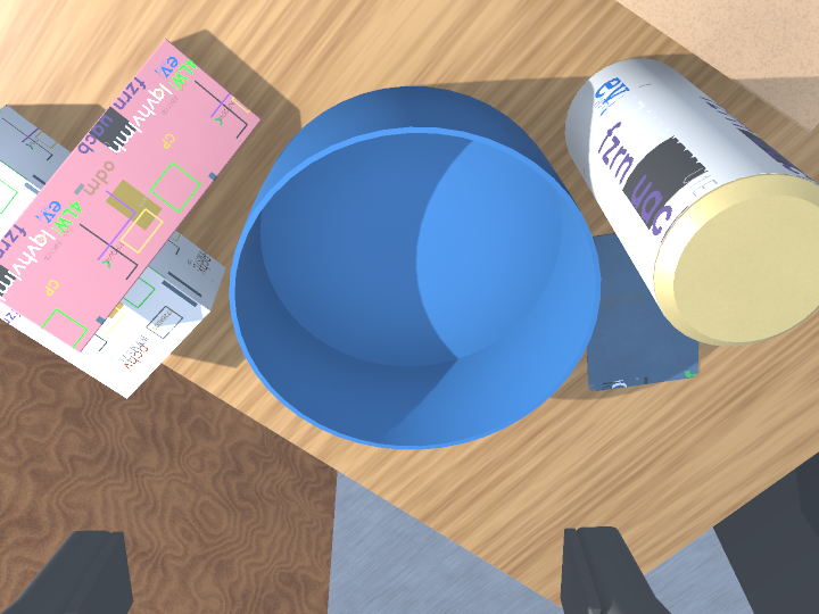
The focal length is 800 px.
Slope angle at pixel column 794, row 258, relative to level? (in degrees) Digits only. 0
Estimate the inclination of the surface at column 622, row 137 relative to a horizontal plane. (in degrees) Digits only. 90
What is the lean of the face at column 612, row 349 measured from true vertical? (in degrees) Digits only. 90
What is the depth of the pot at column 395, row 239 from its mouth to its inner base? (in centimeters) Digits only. 5.6
